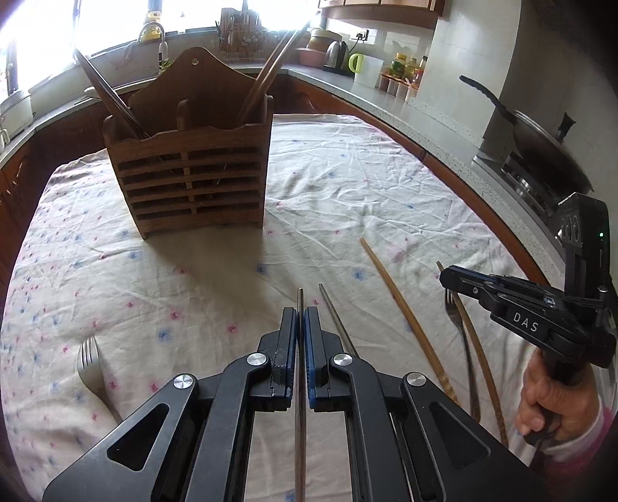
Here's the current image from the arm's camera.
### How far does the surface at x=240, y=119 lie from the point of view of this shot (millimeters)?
around 197 millimeters

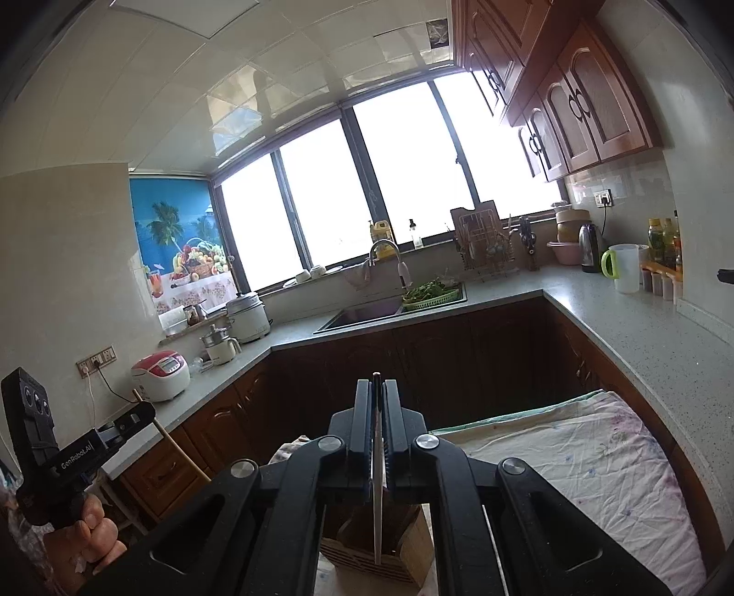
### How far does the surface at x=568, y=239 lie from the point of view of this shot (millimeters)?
around 1172 millimeters

